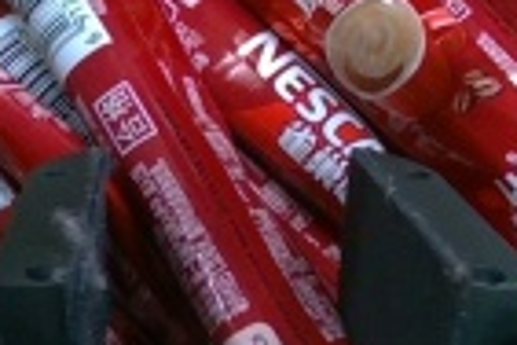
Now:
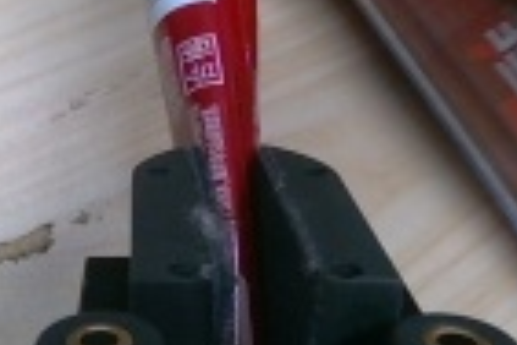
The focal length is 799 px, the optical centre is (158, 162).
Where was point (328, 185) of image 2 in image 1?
on the gripper
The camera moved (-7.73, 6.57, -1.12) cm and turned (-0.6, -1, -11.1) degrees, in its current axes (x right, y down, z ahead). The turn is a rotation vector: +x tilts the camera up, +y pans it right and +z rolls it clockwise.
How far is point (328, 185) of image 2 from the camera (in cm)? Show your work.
Match in image 1: it moves with the camera, so can't triangulate
Depth by eye ~ 9.4 cm
